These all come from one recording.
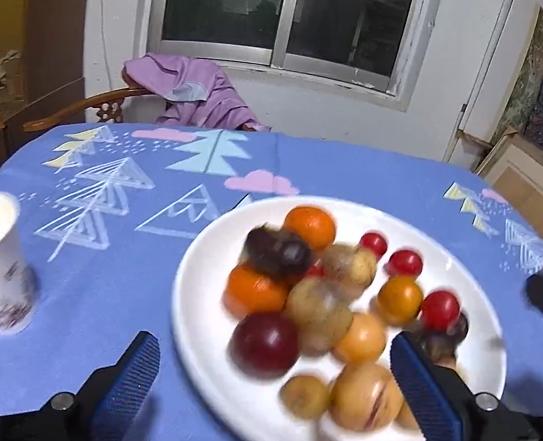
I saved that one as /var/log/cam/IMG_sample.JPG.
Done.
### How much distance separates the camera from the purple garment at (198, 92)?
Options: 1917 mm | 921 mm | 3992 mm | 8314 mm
921 mm

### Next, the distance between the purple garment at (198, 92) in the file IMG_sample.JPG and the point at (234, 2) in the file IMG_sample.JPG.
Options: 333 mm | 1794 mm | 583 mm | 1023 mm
583 mm

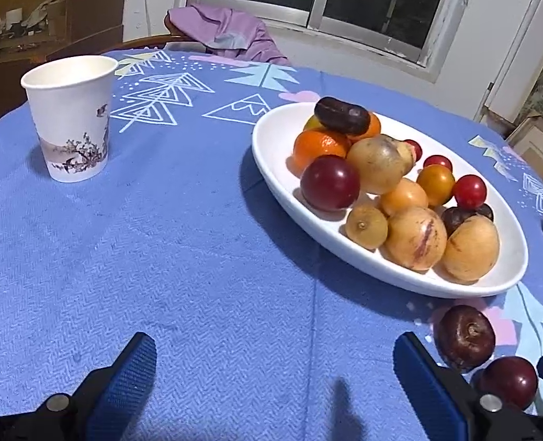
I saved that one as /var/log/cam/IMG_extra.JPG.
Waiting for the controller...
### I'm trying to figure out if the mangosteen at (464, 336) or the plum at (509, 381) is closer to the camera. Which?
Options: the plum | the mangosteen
the plum

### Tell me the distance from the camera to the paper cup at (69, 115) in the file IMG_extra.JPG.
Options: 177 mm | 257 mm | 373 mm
177 mm

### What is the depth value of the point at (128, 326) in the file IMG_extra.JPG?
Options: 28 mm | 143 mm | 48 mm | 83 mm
143 mm

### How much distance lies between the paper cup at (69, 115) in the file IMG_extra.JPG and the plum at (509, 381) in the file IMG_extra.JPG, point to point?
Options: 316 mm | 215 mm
316 mm

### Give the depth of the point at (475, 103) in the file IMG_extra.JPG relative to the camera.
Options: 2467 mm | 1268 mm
1268 mm

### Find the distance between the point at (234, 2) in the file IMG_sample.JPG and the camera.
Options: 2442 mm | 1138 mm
1138 mm

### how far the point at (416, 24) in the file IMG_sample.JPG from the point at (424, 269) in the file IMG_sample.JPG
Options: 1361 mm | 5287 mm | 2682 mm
1361 mm

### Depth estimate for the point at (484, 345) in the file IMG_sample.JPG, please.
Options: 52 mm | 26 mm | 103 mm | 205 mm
205 mm

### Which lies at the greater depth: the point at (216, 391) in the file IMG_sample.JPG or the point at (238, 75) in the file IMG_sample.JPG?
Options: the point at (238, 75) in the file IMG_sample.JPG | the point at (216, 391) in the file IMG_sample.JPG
the point at (238, 75) in the file IMG_sample.JPG

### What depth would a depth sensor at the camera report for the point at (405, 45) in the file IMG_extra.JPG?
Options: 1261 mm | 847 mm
1261 mm

